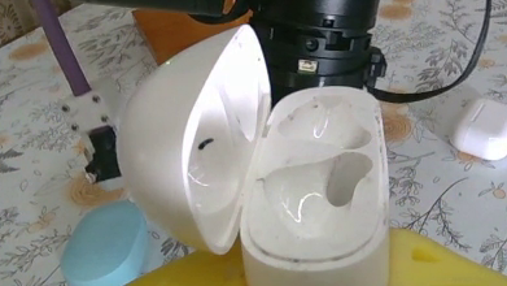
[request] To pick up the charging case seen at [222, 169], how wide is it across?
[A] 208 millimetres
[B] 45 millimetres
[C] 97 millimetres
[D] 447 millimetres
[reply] [B]
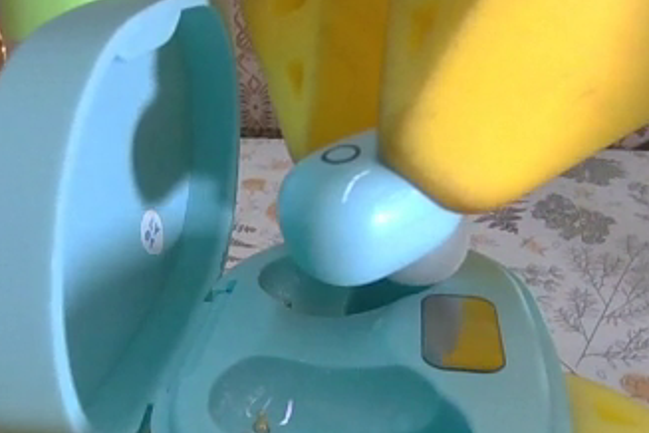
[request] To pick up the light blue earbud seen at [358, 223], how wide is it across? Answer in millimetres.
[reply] 13 millimetres
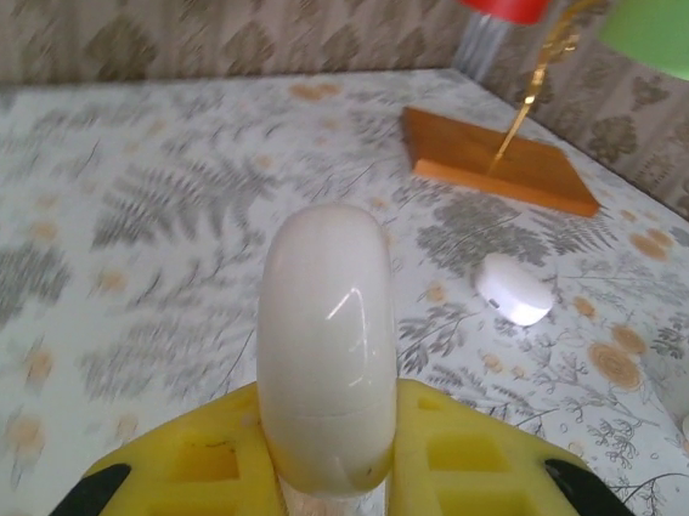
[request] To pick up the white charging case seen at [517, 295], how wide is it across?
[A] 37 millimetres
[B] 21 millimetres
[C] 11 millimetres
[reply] [A]
